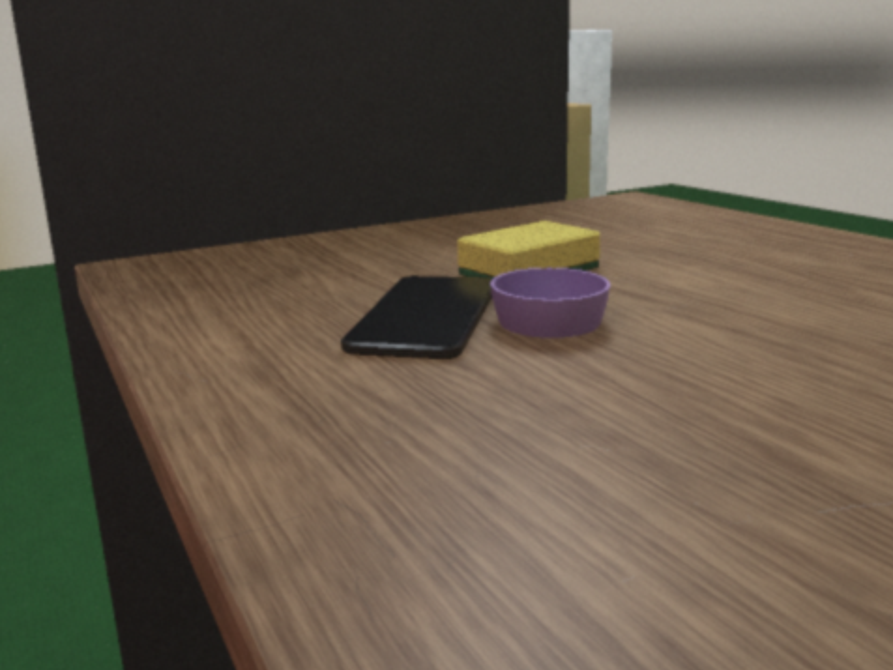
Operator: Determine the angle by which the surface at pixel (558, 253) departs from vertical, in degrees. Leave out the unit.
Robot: 1
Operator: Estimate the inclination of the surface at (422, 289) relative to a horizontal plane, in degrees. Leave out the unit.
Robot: 0
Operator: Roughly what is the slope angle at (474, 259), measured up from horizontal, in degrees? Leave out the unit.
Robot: 89
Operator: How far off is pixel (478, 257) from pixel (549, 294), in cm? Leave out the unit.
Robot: 8.4
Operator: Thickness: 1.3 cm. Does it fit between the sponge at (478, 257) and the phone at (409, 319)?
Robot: Nope
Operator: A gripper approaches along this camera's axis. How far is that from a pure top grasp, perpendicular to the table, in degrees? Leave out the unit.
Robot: 71
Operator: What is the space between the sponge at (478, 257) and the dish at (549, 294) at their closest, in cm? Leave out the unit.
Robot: 3.8
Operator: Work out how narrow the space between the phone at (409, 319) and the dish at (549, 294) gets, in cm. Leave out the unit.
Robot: 0.9
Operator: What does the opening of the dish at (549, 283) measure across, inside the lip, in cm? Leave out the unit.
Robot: 7.2
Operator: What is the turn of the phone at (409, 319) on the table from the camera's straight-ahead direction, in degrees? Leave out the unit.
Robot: 12
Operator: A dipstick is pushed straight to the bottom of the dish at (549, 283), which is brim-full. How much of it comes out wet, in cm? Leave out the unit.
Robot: 2.3
